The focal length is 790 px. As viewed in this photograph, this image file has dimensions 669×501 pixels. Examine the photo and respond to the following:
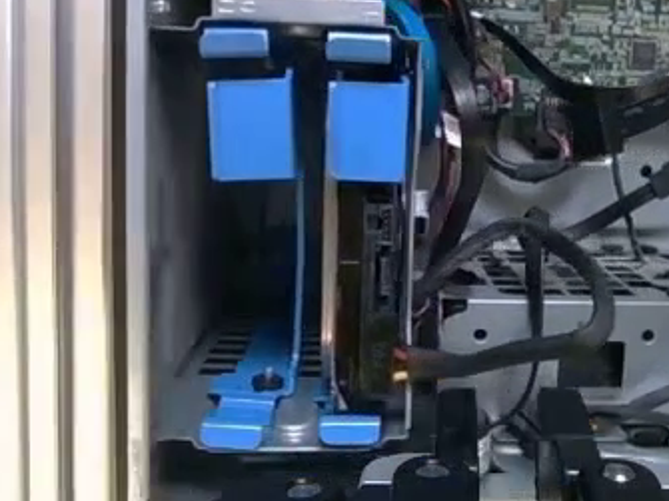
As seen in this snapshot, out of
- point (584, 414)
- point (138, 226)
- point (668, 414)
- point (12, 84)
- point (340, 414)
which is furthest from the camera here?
point (12, 84)

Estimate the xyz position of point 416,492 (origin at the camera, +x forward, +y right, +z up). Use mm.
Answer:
(114, 12, -34)

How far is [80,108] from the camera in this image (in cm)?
36.3

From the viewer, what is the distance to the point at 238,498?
4.54 inches

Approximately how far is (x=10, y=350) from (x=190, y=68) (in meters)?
0.208

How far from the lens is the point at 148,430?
21.5cm

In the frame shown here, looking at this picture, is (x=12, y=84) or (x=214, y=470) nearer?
(x=214, y=470)

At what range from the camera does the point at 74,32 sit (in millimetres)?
357

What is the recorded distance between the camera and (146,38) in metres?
0.193

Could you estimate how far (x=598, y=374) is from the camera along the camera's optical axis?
0.278 metres

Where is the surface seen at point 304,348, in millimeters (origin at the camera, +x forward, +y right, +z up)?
(262, -9, -31)

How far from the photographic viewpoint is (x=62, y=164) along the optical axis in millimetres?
369

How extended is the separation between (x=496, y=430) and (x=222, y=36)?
15.7 cm

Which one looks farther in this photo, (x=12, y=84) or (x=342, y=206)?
(x=12, y=84)

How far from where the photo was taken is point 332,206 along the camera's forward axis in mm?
218

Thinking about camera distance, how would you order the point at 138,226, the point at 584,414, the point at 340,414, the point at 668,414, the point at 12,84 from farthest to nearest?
the point at 12,84
the point at 668,414
the point at 340,414
the point at 138,226
the point at 584,414

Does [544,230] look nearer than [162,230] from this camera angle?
Yes

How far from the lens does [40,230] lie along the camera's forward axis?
0.375 metres

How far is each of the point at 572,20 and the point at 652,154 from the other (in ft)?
0.244

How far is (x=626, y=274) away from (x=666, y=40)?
10.7 cm

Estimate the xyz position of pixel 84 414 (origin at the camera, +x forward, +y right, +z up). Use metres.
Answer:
(0.392, -0.114, -0.075)

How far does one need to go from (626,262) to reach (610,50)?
0.305ft

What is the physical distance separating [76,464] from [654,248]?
0.289m
